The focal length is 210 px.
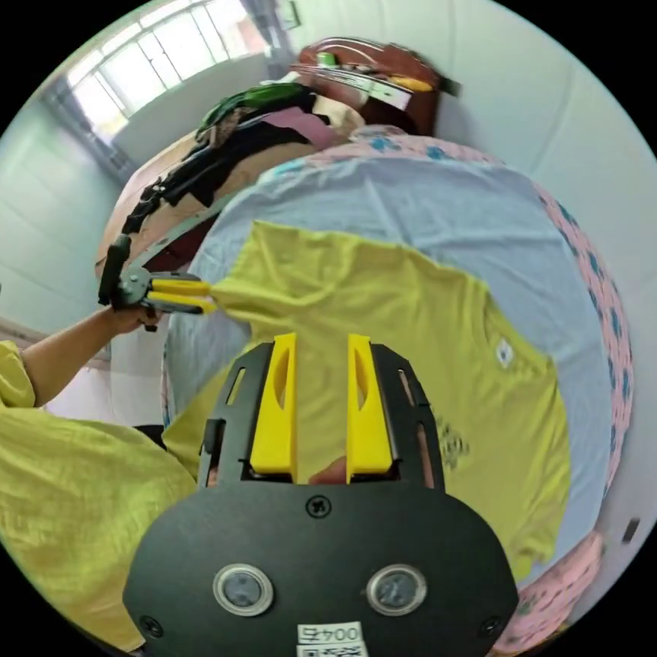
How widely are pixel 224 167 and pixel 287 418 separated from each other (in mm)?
1431

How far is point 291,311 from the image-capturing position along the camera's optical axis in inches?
13.70

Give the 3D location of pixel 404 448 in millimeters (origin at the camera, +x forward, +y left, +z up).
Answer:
(60, -25, -39)

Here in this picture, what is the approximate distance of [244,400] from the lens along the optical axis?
0.247 ft

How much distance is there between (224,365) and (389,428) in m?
0.354

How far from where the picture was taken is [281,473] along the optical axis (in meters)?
0.055

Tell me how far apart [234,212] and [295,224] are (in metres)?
0.163

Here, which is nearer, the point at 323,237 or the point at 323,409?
the point at 323,409

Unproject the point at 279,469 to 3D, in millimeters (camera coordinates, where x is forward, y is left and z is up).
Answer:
(55, 15, -42)

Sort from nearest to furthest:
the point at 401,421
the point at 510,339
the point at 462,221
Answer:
the point at 401,421
the point at 510,339
the point at 462,221

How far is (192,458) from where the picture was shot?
0.974 feet

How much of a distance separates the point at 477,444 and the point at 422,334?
204 mm

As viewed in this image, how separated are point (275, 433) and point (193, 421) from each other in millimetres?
367

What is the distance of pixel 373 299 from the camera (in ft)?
1.139

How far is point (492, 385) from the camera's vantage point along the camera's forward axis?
0.284m

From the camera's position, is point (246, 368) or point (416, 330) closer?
point (246, 368)

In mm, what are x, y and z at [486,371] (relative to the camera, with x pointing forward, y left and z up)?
(292, -261, -65)

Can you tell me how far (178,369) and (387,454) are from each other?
441 millimetres

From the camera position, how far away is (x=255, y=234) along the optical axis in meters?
0.408

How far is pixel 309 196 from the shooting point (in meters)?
0.435

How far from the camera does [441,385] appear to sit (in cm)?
29.5

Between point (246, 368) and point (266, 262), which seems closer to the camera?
point (246, 368)

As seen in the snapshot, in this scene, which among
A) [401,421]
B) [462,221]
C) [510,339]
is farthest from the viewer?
[462,221]
